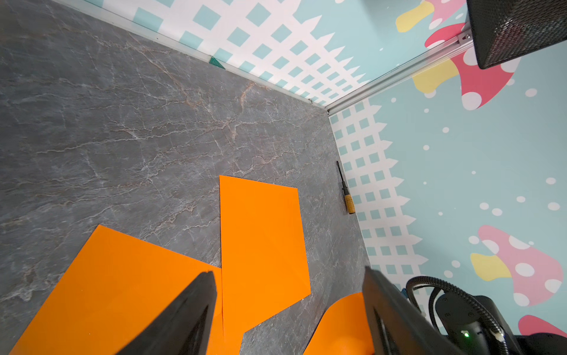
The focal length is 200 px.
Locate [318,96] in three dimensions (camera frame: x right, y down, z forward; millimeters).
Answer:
(105, -234, 653)

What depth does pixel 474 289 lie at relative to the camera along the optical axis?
1.834ft

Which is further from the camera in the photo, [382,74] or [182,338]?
[382,74]

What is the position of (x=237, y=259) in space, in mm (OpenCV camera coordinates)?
(-67, 111, 271)

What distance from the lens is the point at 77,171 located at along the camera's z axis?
0.560 ft

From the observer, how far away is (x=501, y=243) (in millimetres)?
522

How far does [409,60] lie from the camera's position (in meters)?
0.594

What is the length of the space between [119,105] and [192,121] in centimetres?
7.9

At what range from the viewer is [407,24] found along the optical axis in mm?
439

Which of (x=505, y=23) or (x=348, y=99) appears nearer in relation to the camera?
(x=505, y=23)

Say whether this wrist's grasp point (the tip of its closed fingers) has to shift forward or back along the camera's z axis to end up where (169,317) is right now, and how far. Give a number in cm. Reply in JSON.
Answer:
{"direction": "back", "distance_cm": 2.9}

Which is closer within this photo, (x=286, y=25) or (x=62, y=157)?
(x=62, y=157)

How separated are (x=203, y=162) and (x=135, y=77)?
0.116 meters

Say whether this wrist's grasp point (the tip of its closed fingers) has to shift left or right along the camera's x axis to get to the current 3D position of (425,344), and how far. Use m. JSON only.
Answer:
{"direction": "right", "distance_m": 0.040}

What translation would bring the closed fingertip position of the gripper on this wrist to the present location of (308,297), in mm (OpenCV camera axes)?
(41, 166, 271)

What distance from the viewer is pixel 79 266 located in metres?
0.158

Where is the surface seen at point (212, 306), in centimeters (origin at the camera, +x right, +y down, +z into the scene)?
(-3.5, 5.9, 9.3)

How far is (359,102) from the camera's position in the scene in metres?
0.715

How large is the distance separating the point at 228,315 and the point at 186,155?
0.191m

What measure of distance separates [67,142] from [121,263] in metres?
0.109

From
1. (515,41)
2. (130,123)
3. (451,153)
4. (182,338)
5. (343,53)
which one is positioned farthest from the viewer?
(451,153)

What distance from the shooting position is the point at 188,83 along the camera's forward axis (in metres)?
0.282

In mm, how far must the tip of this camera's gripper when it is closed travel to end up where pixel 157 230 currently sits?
174

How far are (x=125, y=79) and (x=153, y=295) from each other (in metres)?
0.215

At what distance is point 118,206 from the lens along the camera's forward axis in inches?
7.32

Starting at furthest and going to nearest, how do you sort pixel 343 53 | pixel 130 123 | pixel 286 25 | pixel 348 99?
pixel 348 99, pixel 343 53, pixel 286 25, pixel 130 123
